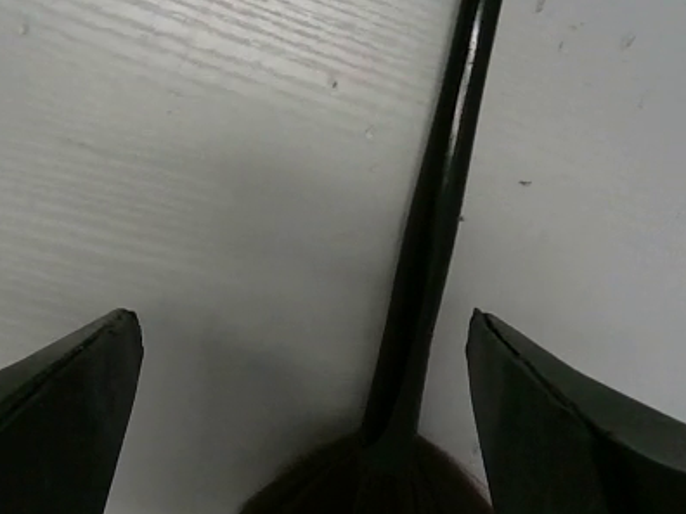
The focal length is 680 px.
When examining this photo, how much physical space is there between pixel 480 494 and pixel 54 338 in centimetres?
13.8

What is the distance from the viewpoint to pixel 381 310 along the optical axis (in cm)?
20.1

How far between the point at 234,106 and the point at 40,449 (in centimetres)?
11.1

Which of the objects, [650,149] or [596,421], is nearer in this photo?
[596,421]

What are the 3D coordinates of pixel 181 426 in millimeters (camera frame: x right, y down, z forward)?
(-48, 51, 202)

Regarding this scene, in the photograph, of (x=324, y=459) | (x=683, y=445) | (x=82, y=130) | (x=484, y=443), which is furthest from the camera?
(x=324, y=459)

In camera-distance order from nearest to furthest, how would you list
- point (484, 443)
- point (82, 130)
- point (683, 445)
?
1. point (683, 445)
2. point (484, 443)
3. point (82, 130)

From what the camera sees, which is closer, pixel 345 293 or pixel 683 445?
pixel 683 445

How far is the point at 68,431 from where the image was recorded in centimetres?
10.9

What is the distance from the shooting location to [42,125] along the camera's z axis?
0.179 metres

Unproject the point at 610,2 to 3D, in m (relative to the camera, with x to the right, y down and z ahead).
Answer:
(0.075, -0.072, 0.190)

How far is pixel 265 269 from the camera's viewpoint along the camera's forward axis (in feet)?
0.639

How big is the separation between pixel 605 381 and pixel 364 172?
102 millimetres

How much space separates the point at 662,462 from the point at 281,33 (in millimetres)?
146

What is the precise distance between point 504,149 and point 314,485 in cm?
11.3

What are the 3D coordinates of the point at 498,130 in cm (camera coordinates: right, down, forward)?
(4.4, -3.6, 19.4)

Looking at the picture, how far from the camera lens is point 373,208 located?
0.195 meters

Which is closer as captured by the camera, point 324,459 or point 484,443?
point 484,443

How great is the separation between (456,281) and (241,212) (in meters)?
0.066

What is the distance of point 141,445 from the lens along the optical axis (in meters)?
0.202

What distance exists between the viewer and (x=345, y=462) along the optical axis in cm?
20.1

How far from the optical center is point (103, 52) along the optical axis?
177mm

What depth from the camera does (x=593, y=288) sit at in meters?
0.208
